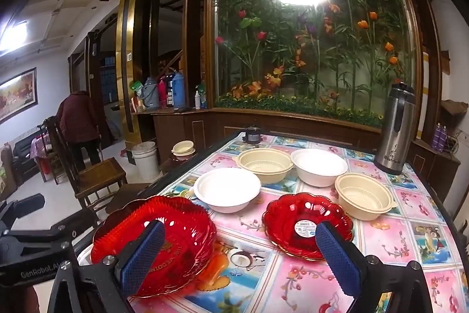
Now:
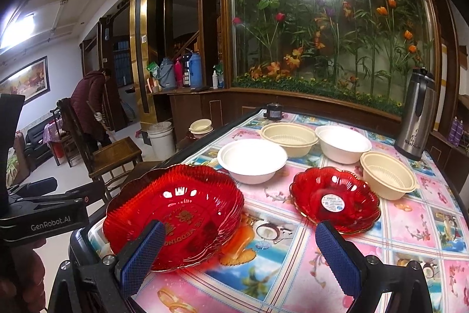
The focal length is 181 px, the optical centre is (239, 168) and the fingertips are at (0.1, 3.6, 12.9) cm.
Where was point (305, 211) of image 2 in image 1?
[277, 239]
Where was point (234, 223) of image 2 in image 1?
[208, 253]
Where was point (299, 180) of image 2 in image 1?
[272, 209]
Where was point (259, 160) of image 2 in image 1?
[233, 190]
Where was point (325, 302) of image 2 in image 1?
out of view
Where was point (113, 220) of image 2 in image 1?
[99, 248]
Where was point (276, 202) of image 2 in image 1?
[250, 230]
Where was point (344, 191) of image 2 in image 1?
[317, 216]
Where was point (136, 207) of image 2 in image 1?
[119, 235]
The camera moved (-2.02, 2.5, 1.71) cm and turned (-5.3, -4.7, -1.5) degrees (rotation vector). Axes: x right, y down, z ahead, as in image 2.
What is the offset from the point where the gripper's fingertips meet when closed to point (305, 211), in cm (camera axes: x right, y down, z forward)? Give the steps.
In image 1: (277, 239)
Lens distortion: too large to triangulate
Depth: about 25.9 cm
Right of the camera: about 10.1 cm
Down from the camera: about 6.4 cm
Offset = (right, down, depth) - fingertips = (10.1, 6.4, 25.9) - (0.1, 3.6, 12.9) = (10.0, 2.8, 13.0) cm
Between the fingers? no
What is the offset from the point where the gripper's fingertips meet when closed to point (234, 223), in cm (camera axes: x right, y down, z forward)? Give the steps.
In image 1: (208, 253)
Lens distortion: too large to triangulate
Depth: about 20.9 cm
Right of the camera: about -0.7 cm
Down from the camera: about 6.5 cm
Offset = (right, down, depth) - fingertips = (-0.7, 6.5, 20.9) - (0.1, 3.6, 12.9) = (-0.8, 2.9, 8.0) cm
Between the fingers? no
